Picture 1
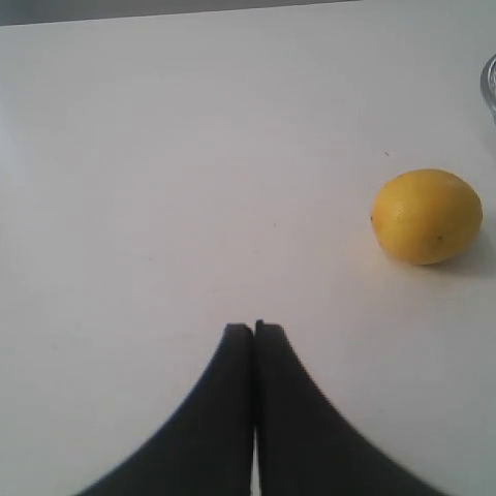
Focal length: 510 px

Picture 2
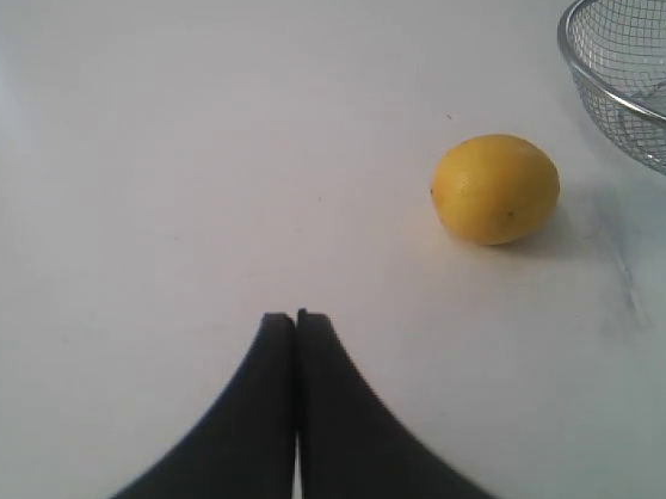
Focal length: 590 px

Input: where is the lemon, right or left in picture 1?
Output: right
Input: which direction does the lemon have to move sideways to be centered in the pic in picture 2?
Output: left
